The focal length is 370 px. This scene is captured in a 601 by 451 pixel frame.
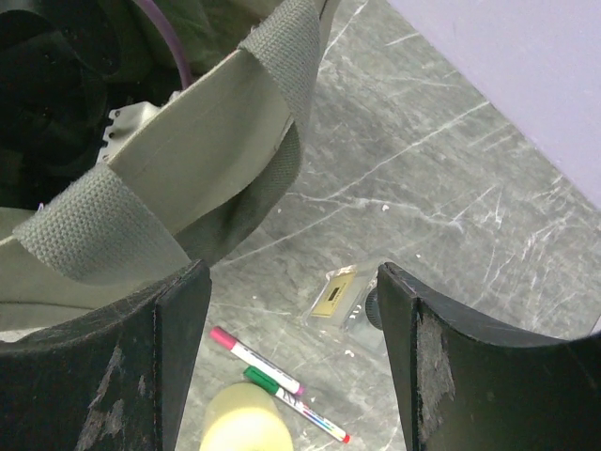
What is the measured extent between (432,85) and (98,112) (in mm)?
454

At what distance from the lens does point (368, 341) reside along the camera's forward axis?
290 mm

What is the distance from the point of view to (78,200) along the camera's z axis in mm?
133

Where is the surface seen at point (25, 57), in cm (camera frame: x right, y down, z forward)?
(-15.6, -9.1, 20.2)

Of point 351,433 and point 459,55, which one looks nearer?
point 351,433

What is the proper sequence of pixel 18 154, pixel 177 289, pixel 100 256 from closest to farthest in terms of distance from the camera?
pixel 177 289 → pixel 100 256 → pixel 18 154

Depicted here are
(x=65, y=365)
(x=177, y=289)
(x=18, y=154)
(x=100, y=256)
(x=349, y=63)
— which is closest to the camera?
(x=65, y=365)

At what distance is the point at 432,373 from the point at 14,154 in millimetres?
329

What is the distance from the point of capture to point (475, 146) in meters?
0.540

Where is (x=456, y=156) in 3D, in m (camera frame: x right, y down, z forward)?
(0.214, -0.095, 0.529)

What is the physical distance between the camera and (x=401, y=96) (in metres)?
0.528

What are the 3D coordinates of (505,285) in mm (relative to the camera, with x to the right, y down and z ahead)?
(273, 86, 506)

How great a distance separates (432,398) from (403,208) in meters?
0.421

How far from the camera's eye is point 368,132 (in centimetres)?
50.5

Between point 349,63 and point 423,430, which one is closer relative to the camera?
point 423,430

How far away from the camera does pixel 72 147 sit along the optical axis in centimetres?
28.8

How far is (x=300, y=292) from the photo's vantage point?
17.42 inches

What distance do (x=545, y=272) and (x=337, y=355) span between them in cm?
32.9

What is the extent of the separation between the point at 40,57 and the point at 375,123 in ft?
1.290

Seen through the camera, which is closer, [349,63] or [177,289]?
[177,289]

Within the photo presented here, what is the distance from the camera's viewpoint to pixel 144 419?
9.3 centimetres

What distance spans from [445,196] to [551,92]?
195 mm

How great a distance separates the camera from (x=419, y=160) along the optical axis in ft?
1.687
